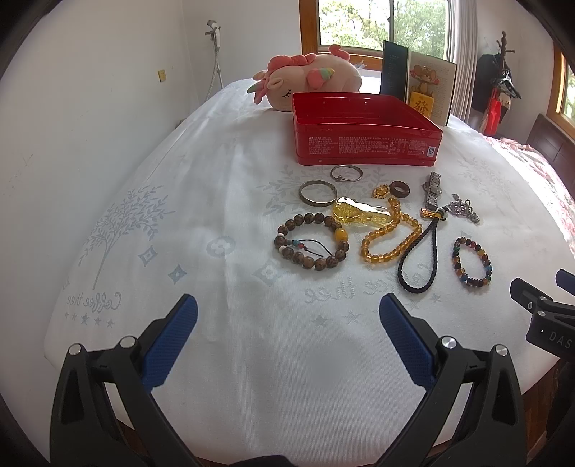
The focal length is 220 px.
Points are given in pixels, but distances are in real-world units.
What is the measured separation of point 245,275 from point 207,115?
1.963ft

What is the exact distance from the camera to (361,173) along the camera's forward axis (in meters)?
0.301

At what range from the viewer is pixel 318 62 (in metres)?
0.439

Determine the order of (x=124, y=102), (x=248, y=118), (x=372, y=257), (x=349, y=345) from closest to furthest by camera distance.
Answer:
(x=349, y=345) < (x=372, y=257) < (x=248, y=118) < (x=124, y=102)

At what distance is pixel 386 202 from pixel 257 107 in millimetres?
509

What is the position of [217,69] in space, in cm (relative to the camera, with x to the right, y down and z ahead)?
(-57.6, -135.9, 134.9)

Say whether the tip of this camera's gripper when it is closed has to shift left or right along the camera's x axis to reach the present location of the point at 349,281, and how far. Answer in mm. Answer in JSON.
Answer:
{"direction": "right", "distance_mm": 56}

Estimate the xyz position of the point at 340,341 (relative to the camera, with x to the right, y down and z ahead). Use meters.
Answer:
(0.041, 0.083, 0.158)

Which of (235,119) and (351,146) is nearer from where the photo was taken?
(351,146)

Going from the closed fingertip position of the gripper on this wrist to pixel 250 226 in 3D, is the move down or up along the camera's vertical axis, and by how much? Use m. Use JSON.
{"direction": "up", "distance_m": 0.046}

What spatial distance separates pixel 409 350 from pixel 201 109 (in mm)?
870

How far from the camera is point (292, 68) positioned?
43.0 cm

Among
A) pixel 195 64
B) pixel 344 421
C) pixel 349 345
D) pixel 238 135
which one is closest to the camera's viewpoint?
pixel 344 421

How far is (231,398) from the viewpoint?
0.437 ft

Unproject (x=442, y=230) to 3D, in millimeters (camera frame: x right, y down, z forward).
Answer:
(186, -7, 221)

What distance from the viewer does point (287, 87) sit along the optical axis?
0.447 metres

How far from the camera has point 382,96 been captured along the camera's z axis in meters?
0.416

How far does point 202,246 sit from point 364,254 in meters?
0.176

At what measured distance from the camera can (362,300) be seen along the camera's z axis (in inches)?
7.03

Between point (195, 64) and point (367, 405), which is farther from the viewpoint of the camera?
point (195, 64)

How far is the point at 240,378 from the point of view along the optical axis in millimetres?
144

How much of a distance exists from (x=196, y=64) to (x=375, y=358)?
2060mm

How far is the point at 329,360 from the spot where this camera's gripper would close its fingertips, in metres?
0.071

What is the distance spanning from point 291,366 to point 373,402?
0.232 ft

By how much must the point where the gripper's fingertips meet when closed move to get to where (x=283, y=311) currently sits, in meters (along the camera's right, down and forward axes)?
(-0.004, 0.029, 0.049)

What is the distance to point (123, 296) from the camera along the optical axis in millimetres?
197

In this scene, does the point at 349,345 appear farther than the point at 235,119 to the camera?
No
